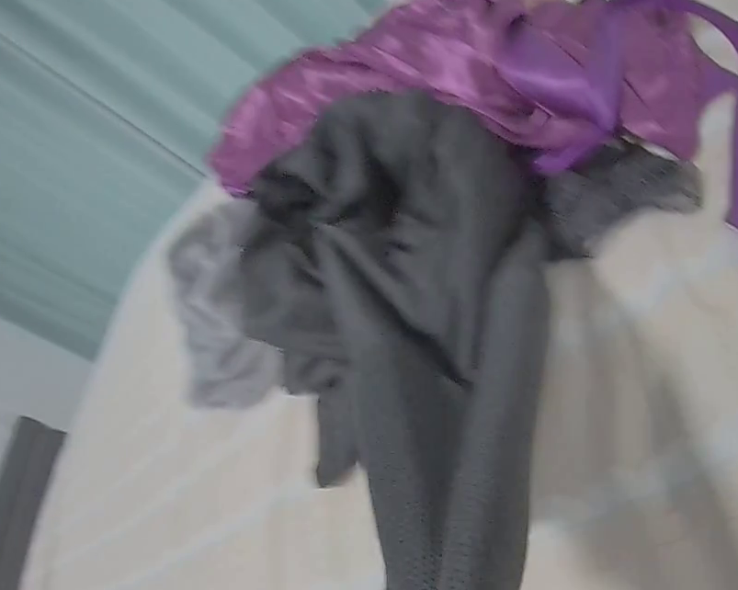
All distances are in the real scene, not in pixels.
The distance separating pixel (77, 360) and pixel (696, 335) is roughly 3.08 metres.
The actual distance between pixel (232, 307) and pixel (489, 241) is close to 0.22 metres.
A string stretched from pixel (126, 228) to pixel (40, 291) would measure 0.77 metres.
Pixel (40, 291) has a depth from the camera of 2.24 metres.
